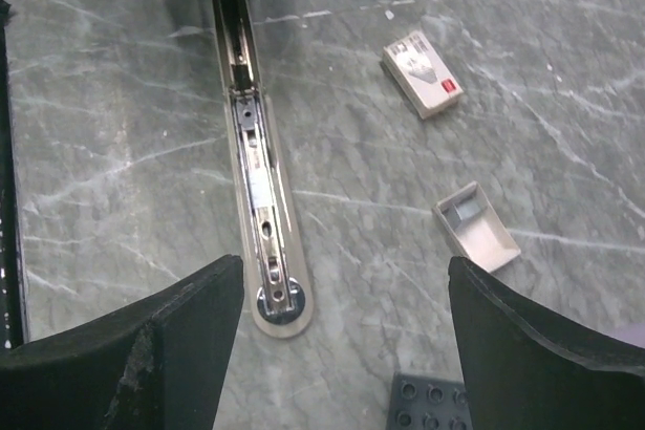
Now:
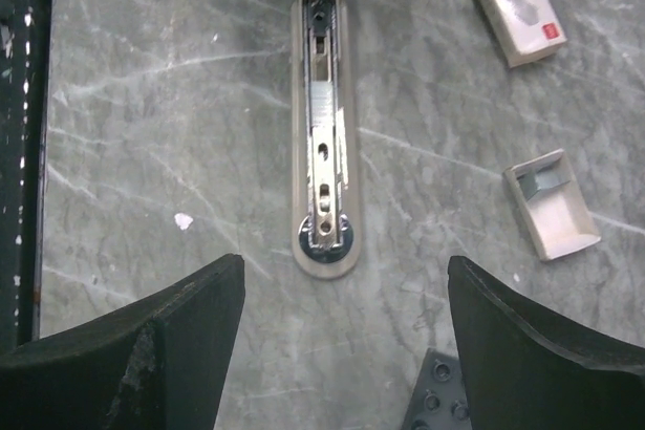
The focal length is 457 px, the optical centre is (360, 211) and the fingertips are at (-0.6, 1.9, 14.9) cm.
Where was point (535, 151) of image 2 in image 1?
[455, 186]
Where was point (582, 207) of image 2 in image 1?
[501, 227]
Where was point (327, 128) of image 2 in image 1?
[267, 208]
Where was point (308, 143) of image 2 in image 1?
[252, 223]
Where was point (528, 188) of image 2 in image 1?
[453, 219]
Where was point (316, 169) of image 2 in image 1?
[262, 244]
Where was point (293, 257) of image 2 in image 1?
[255, 322]
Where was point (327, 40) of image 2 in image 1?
[257, 131]
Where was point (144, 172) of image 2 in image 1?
[117, 262]
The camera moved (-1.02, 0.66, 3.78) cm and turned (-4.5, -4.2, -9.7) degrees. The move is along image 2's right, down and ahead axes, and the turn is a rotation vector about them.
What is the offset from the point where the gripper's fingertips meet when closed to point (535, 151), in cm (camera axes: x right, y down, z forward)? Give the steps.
Same point in image 1: (455, 186)
Lens distortion: small
Without the rotation = (455, 186) rotated by (4.5, 4.2, 9.7) degrees = (497, 169)
Disparity in x = 497 - 535 = -38 px
Pixels from centre = 497 - 360 = 137 px
Depth = (focal length * move right - pixels from centre * move ahead) / disparity = (457 * (-1.02) - 137 * 3.78) / (-38) = (-466.14 - 517.86) / (-38) = -984 / (-38) = 25.9 cm
Right of the camera = (x - centre x) * depth / focal length = (535 - 360) * 25.9 / 457 = 9.9 cm
Down from the camera = (y - centre y) * depth / focal length = (151 - 211) * 25.9 / 457 = -3.4 cm
From the fingertips = (right, down, depth) - fingertips = (9.9, -3.4, 25.9) - (-0.6, 1.9, 14.9) = (10.5, -5.3, 11.0) cm
Would closing now pinch that exact spot? no
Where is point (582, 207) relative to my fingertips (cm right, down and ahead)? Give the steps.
Same point in image 1: (501, 227)
Lens distortion: small
Without the rotation = (501, 227) rotated by (4.5, 4.2, 9.7) degrees = (536, 218)
Disparity in x = 536 - 582 = -46 px
Pixels from centre = 536 - 360 = 176 px
Depth = (focal length * move right - pixels from centre * move ahead) / disparity = (457 * (-1.02) - 176 * 3.78) / (-46) = (-466.14 - 665.28) / (-46) = -1131.42 / (-46) = 24.6 cm
Right of the camera: about 12.1 cm
Down from the camera: about -0.3 cm
From the fingertips = (right, down, depth) - fingertips = (12.1, -0.3, 24.6) - (-0.6, 1.9, 14.9) = (12.7, -2.2, 9.7) cm
Would closing now pinch that exact spot? no
